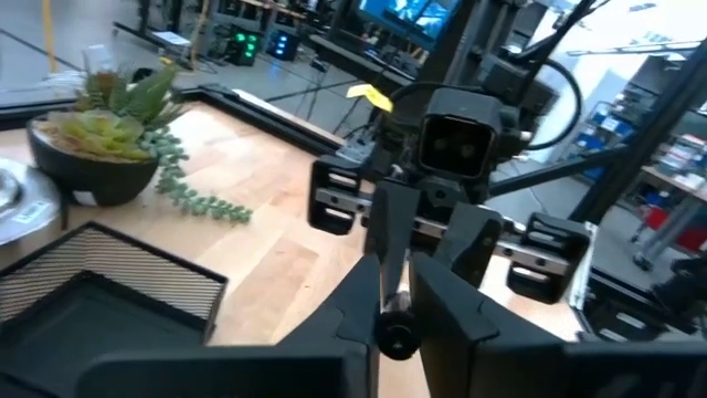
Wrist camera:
The distance from the camera to pixel (117, 44) is 3.42m.
Of the pair pixel (676, 245) and pixel (453, 331), the one farther out is pixel (676, 245).
Pixel (676, 245) and pixel (67, 21) are 6.17m apart.
